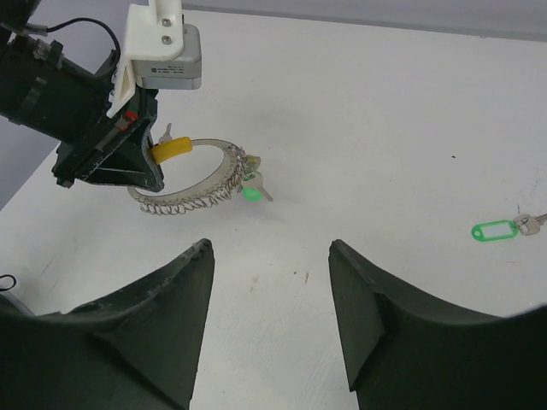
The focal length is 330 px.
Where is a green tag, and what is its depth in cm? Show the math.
Pixel: (500, 230)
Edge pixels: (472, 234), (517, 227)
Apparent size = sqrt((517 - 472)^2 + (234 - 227)^2) = 46 px
True size ≈ 5.0 cm
Distance from the camera = focal length * true size / apparent size = 330 * 5.0 / 46 = 35.9 cm
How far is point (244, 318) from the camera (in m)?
0.418
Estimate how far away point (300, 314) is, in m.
0.402
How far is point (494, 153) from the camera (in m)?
0.429
